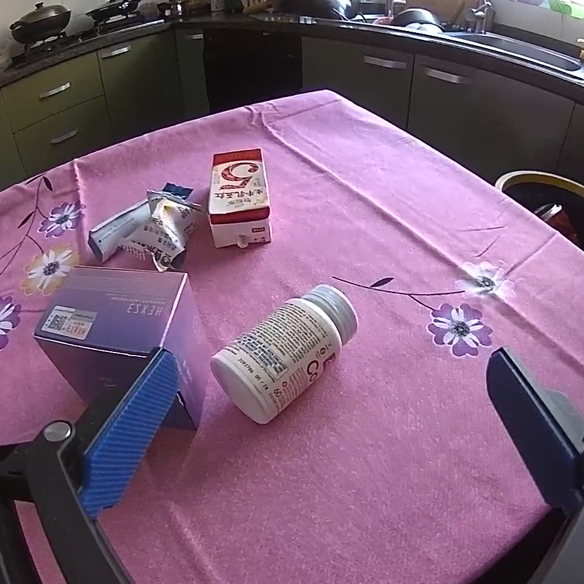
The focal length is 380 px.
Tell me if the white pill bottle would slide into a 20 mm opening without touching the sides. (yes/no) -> No.
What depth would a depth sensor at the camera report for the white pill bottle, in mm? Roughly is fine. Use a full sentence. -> The white pill bottle has a depth from the camera of 188 mm.
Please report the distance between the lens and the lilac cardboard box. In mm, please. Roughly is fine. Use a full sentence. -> The lilac cardboard box is at a depth of 154 mm.
